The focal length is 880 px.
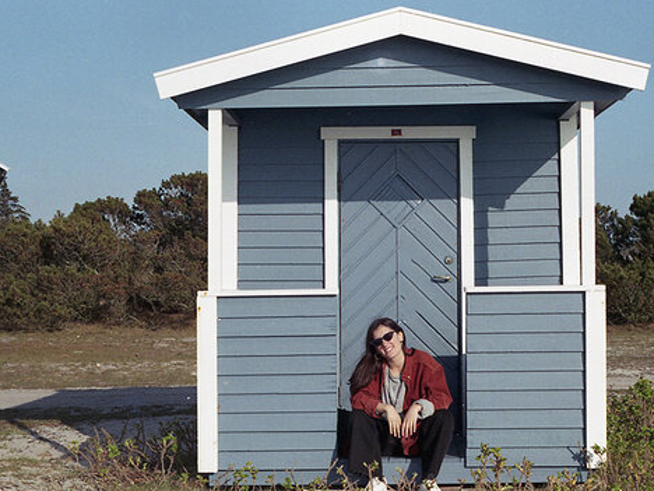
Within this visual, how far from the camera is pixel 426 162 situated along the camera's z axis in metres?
6.70

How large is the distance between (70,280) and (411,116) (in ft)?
41.5

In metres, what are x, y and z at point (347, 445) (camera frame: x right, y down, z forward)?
(0.13, 1.32, 5.85)

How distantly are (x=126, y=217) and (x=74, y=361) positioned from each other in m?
6.88

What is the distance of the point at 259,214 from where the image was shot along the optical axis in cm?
682

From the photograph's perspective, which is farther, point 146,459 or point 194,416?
point 194,416

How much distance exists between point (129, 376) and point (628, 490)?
919cm

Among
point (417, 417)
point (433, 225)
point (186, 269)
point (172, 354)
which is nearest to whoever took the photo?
point (417, 417)

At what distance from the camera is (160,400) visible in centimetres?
1071

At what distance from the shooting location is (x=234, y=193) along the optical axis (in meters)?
6.79

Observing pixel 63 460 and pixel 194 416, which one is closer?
pixel 63 460

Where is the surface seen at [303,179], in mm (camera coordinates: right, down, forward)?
(-176, -504, 6792)

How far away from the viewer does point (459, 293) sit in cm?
663

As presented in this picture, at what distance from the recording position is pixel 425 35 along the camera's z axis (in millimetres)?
5727

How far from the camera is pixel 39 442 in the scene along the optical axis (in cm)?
824

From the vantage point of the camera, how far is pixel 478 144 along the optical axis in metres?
6.74

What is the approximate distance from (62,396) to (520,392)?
286 inches

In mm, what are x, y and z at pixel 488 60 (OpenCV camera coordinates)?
(1063, -1215, 5789)

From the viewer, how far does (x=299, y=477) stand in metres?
5.89

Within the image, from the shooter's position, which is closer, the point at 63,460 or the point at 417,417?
the point at 417,417

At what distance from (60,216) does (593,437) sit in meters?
16.8

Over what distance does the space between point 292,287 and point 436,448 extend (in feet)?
5.98

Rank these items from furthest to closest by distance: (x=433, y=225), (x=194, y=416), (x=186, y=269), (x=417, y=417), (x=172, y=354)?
(x=186, y=269) → (x=172, y=354) → (x=194, y=416) → (x=433, y=225) → (x=417, y=417)
